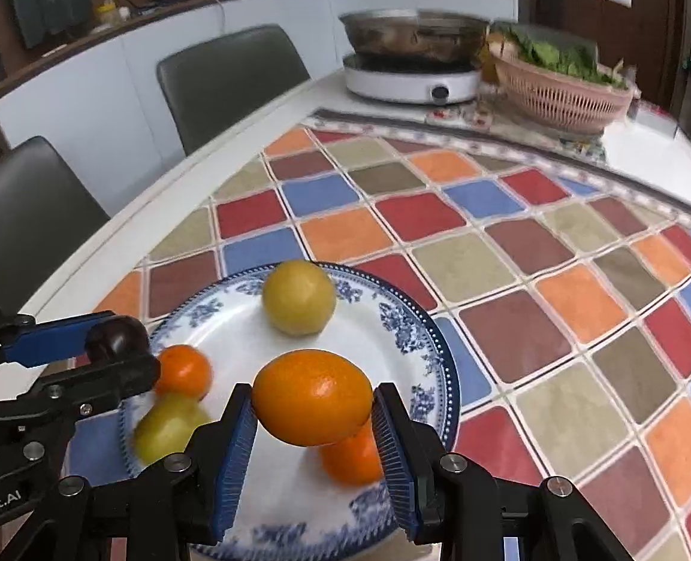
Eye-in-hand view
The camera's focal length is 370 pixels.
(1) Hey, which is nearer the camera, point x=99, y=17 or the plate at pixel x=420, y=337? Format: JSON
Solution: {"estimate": "plate at pixel x=420, y=337"}
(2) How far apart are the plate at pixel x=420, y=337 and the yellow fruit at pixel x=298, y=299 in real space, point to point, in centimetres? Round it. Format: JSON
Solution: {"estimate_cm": 8}
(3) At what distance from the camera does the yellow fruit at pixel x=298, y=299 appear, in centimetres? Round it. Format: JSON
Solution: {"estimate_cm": 22}
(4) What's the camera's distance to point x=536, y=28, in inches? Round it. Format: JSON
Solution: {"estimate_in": 31}
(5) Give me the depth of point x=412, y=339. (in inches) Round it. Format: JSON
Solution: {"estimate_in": 9}
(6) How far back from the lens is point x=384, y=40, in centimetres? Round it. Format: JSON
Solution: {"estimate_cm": 48}
